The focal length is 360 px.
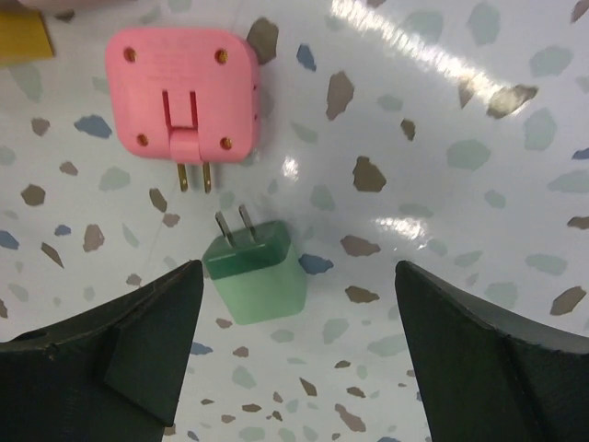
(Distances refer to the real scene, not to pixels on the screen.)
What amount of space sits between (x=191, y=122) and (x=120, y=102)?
0.034 metres

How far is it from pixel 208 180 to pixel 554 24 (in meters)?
0.162

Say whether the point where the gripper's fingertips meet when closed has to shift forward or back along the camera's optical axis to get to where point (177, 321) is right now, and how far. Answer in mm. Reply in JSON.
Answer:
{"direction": "back", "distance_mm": 30}

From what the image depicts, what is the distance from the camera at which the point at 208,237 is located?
201 mm

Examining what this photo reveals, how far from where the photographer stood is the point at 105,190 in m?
0.196

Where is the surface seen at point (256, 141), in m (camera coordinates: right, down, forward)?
(-0.021, -0.039, 0.166)

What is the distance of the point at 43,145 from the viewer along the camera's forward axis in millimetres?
190

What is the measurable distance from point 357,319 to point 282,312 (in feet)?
0.170

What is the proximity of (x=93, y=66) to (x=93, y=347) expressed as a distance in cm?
15.2

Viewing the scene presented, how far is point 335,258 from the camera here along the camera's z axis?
19.7 centimetres

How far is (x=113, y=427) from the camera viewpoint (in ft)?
0.263

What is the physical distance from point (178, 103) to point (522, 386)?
0.509 feet

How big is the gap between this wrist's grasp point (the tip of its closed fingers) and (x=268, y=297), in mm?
39

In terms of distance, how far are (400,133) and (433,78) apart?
0.026m

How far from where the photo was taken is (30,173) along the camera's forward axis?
19.7cm

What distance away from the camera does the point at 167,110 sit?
0.527ft

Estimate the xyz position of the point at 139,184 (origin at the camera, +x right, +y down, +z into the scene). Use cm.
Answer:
(-8.7, -2.2, 19.3)

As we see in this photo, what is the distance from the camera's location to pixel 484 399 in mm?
78

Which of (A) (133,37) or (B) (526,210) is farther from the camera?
(B) (526,210)

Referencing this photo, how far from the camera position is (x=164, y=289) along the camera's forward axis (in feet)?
0.359

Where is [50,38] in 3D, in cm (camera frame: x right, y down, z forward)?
(-11.7, -8.8, 16.7)

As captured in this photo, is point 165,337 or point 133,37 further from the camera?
point 133,37

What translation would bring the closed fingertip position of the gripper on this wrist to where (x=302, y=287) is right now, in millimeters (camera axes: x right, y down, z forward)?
(2, 14, 43)

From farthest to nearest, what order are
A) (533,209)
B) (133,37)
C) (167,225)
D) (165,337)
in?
(167,225), (533,209), (133,37), (165,337)

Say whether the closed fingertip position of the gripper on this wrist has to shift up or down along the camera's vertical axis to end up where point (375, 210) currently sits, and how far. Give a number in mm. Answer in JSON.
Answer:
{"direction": "up", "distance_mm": 26}

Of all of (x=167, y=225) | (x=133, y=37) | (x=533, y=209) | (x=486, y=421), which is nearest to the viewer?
(x=486, y=421)
